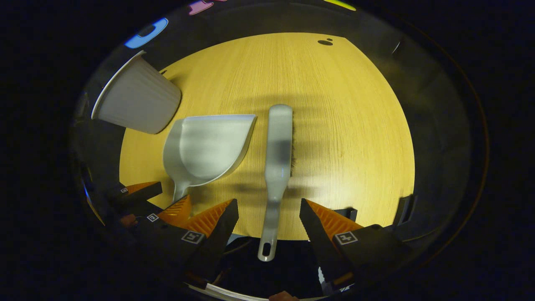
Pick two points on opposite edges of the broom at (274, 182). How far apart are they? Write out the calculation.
Physical size ≈ 3.1 cm
Edge pixels: (265, 182), (287, 184)
Size in pixels = √((287 − 265)² + (184 − 182)²) = 22 px
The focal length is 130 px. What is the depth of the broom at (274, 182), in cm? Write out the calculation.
Depth = focal length × physical size / size in pixels = 130 × 3.1 / 22 = 18.3 cm
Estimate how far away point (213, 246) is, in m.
0.066
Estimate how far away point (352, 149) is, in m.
0.218
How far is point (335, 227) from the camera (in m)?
0.083
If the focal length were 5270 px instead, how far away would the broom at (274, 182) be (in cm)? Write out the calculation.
Depth = focal length × physical size / size in pixels = 5270 × 3.1 / 22 = 742.6 cm
